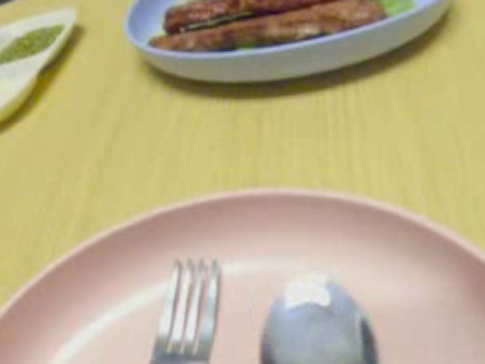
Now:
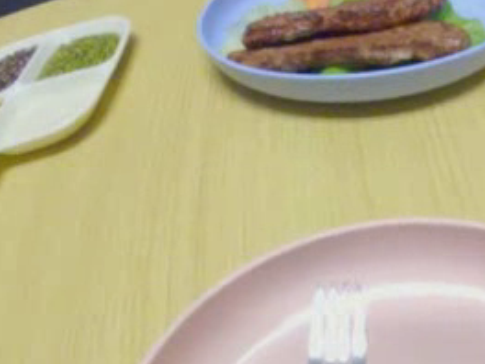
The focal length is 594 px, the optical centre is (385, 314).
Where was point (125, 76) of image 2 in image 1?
[63, 64]
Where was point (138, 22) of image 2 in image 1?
[86, 13]
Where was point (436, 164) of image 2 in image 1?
[335, 141]
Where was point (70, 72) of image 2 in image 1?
[14, 61]
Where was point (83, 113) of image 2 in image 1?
[13, 98]
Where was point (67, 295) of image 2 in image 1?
out of view
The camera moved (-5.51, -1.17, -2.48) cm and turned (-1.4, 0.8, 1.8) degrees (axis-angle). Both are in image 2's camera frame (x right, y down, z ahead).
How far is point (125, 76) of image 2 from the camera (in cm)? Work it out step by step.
Match in image 1: (63, 64)
Lens distortion: too large to triangulate
Depth by eye ≈ 35.3 cm
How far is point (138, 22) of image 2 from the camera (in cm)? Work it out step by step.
Match in image 1: (86, 13)
Lens distortion: too large to triangulate
Depth by eye ≈ 39.6 cm
